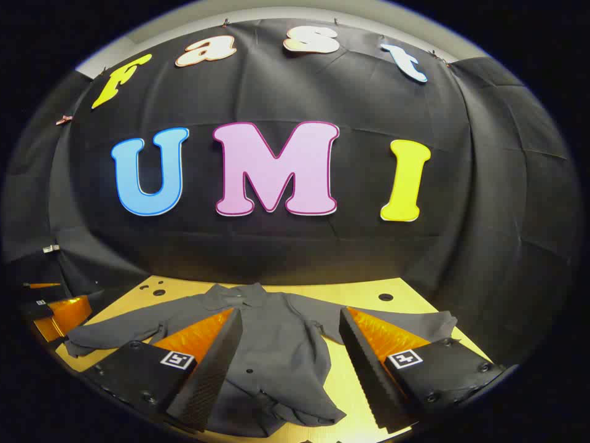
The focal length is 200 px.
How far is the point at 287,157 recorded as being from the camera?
53.1 cm

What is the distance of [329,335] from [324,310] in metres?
0.12

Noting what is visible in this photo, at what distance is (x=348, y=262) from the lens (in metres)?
0.68

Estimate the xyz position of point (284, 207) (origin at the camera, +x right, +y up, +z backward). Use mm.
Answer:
(-30, 48, -578)

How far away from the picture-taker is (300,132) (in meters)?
0.51

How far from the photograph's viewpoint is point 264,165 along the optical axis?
0.53m

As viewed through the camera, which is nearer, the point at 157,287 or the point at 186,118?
the point at 186,118

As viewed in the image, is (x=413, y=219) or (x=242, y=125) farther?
(x=413, y=219)

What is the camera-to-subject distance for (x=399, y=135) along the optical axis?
544 mm

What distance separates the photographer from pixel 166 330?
365 millimetres

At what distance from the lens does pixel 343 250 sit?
0.66 metres

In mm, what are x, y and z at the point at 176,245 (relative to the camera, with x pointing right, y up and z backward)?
(-427, -94, -612)

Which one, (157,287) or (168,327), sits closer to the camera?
(168,327)

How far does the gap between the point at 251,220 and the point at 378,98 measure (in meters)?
0.64

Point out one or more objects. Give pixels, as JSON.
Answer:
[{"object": "rumpled hem", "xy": [286, 409]}]

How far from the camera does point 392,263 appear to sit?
0.69 metres

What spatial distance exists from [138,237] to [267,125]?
2.122ft

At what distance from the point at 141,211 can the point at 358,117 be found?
0.80m
